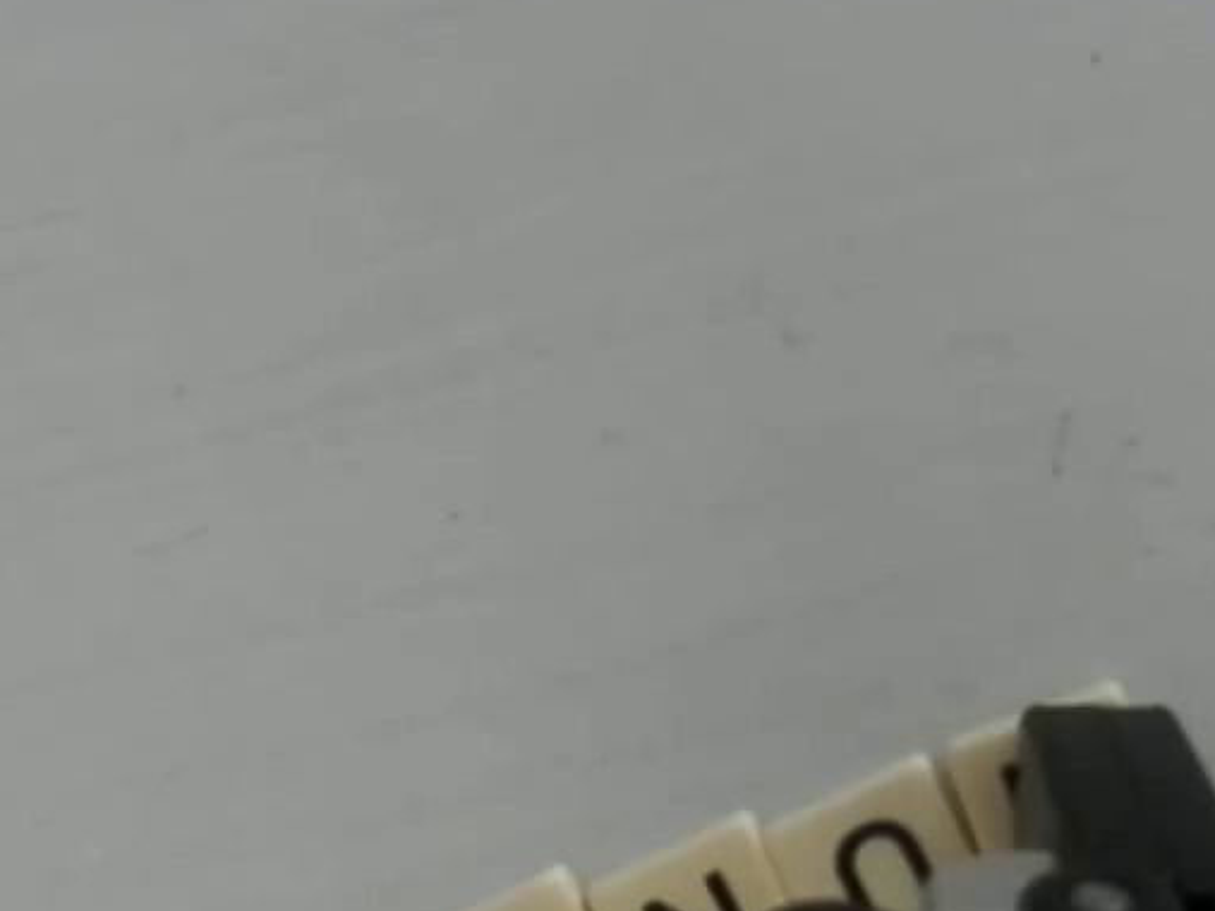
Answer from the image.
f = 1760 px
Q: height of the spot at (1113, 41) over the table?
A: 0.0 centimeters
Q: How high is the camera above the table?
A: 17.7 centimeters
